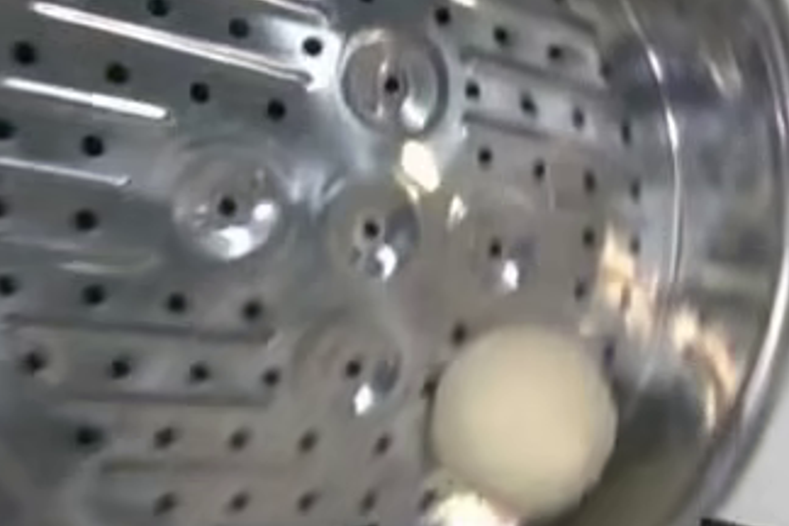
Width-wise, the small cream-white dough bun at (527, 405) comes in at 0.068 metres.
As far as I can tell, the small cream-white dough bun at (527, 405) is 0.291 metres from the camera.
